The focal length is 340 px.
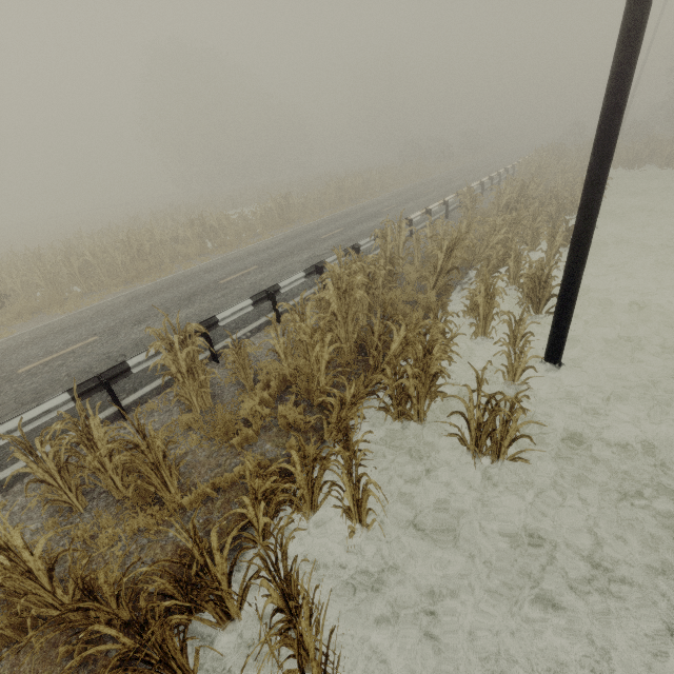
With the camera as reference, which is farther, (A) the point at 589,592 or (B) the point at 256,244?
(B) the point at 256,244

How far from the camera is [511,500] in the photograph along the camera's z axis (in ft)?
14.9

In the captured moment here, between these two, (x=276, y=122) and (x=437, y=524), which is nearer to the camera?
(x=437, y=524)

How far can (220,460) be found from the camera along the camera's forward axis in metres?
5.07

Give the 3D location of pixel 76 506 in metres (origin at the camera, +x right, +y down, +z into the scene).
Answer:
(-3.50, 2.27, 4.53)

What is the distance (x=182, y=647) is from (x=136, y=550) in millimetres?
1597

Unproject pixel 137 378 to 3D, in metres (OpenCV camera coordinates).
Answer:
(-4.20, 0.88, 7.09)

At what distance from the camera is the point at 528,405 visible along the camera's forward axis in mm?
6016

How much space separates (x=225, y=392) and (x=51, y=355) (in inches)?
212

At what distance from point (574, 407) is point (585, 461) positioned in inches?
49.0

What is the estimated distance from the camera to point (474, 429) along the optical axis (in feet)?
15.2

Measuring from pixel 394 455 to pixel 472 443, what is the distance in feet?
4.01

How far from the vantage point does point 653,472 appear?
4.65 meters

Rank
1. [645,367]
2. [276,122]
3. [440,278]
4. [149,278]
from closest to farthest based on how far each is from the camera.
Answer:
[645,367]
[440,278]
[149,278]
[276,122]

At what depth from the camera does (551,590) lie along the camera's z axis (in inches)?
142

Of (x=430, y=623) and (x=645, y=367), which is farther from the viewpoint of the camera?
(x=645, y=367)

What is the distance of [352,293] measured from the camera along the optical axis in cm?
639

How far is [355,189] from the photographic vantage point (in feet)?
89.6

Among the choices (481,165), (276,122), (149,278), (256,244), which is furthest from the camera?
(276,122)

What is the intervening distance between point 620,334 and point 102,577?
992cm

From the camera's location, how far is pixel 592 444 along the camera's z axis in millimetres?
5152
